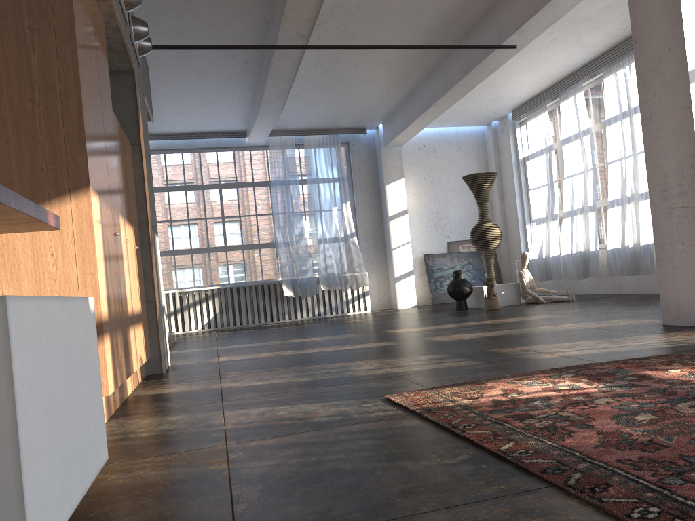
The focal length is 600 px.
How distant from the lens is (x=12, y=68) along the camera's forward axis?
3100 mm

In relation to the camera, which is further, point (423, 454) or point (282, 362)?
point (282, 362)

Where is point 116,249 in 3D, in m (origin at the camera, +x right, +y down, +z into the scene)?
(-1.66, -0.15, 3.88)

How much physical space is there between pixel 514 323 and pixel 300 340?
8.36 feet

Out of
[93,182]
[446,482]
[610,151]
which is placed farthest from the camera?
[610,151]

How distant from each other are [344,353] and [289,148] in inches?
316

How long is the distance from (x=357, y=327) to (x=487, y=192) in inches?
141

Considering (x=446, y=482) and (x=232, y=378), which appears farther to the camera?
(x=232, y=378)

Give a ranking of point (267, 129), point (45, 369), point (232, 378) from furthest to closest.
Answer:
point (267, 129) > point (232, 378) > point (45, 369)

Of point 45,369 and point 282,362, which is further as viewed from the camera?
point 282,362

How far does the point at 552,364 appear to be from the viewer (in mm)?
3704

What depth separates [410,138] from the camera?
1226cm

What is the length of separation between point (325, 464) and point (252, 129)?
967 centimetres

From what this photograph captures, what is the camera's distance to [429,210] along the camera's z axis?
13.6 metres

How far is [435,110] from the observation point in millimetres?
10392

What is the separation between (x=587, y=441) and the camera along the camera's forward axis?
2007 mm

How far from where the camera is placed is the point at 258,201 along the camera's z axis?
1259 cm

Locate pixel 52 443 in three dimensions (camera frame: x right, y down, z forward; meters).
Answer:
(-0.75, 0.40, 1.40)

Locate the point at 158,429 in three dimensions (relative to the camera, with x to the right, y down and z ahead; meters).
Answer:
(-1.06, 0.77, 2.96)

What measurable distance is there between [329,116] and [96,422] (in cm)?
1055

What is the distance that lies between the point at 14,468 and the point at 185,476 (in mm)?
997

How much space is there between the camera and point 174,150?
40.0 ft

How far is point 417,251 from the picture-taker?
44.2 feet
